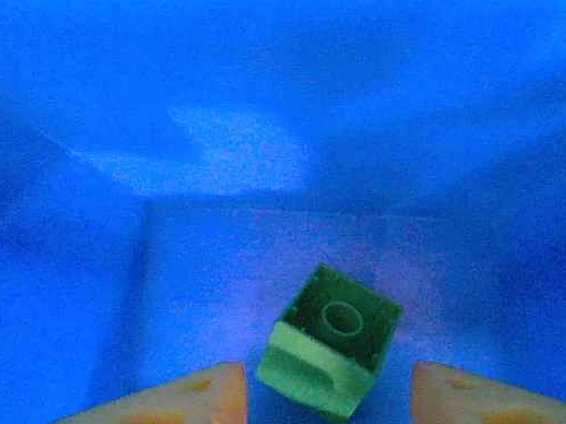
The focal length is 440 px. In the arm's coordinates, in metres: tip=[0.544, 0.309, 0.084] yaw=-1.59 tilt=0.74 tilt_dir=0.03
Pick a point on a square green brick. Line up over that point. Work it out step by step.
Square green brick: at (330, 343)
Where the gripper would land: (332, 375)
Error right in the image ≈ -0.001 m
Error up in the image ≈ 0.009 m
Image right, in the arm's axes = (cos(yaw), sin(yaw)) = (cos(-1.59), sin(-1.59)) = (-0.019, -1.000)
Image up, in the arm's axes = (-sin(yaw), cos(yaw)) = (1.000, -0.019)
Move = error right · image right + error up · image up = -0.001 · (-0.019, -1.000) + 0.009 · (1.000, -0.019) = (0.009, 0.001) m
Target = tip + move = (0.544, 0.309) + (0.009, 0.001) = (0.553, 0.310) m
Length of the move = √(0.009² + 0.001²) = 0.009 m
Lined up already (within 0.02 m)? 0.009 < 0.02, so yes
